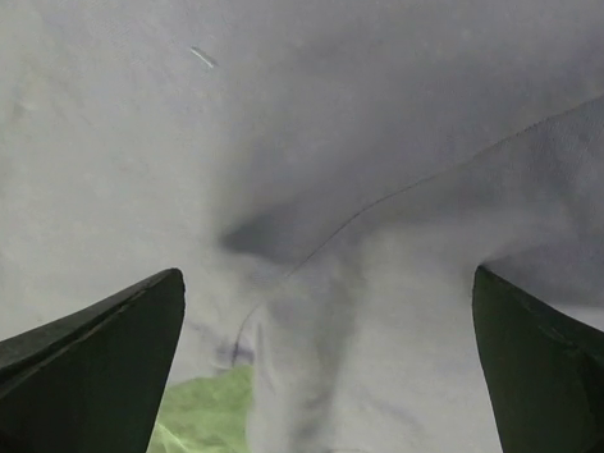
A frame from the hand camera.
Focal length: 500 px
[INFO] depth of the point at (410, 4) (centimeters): 11
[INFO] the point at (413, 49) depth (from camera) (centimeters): 11
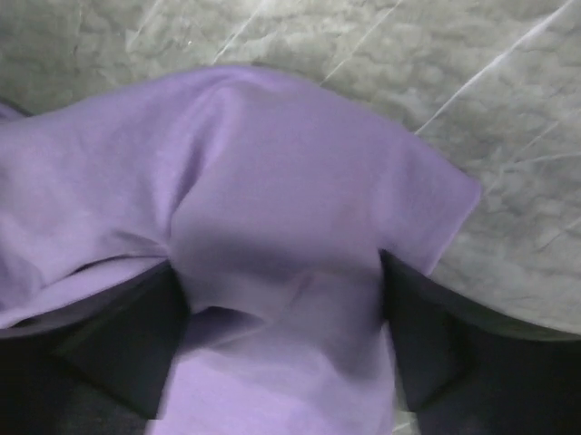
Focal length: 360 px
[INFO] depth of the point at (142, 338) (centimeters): 10
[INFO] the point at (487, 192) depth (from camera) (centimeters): 15
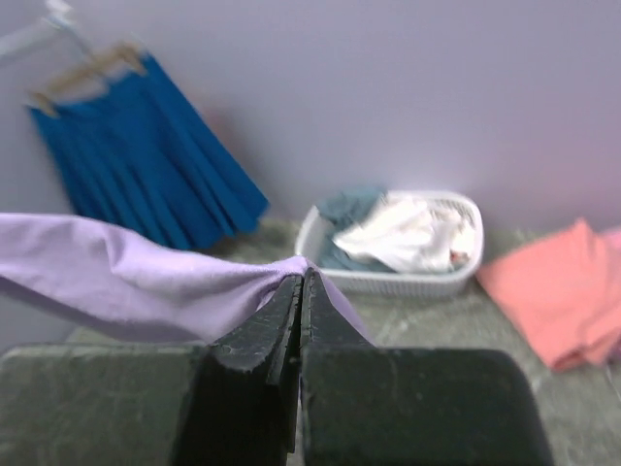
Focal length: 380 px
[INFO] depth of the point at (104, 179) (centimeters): 82
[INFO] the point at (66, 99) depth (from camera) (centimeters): 75
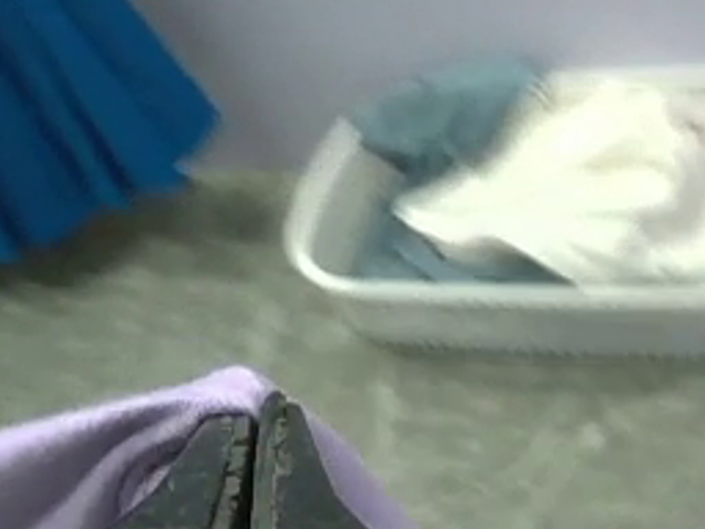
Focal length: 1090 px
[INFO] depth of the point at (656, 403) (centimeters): 71
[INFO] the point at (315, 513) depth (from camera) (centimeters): 10
